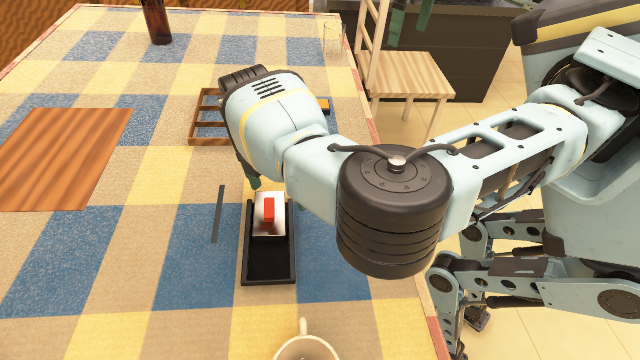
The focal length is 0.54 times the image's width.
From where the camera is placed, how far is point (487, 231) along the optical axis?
1.08m

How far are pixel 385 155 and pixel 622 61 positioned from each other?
315mm

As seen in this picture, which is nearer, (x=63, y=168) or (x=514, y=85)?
(x=63, y=168)

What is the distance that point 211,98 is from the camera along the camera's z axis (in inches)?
37.70

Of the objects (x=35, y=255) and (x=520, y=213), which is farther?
(x=520, y=213)

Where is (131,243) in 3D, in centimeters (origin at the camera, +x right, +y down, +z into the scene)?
(-33.4, 11.3, 62.1)

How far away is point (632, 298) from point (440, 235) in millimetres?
605

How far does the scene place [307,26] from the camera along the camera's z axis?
1345 mm

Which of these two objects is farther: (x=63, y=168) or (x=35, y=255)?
(x=63, y=168)

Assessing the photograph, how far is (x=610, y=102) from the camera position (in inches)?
15.99

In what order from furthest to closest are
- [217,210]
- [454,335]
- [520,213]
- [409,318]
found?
1. [454,335]
2. [520,213]
3. [217,210]
4. [409,318]

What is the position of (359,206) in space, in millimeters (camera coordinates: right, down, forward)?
(31, 21, 272)

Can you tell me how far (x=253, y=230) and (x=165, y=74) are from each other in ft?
2.15

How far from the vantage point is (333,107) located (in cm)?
96.7

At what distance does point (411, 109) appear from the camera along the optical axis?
7.787ft

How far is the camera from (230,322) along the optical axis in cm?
53.6

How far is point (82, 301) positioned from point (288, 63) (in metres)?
0.85

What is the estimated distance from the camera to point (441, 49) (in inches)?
85.69

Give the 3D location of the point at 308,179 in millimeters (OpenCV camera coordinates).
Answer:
(-11, 0, 334)

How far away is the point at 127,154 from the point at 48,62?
1.751 ft

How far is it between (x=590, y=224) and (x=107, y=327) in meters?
0.81

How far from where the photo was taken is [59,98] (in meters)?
0.91

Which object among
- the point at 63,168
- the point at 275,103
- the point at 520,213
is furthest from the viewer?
the point at 520,213
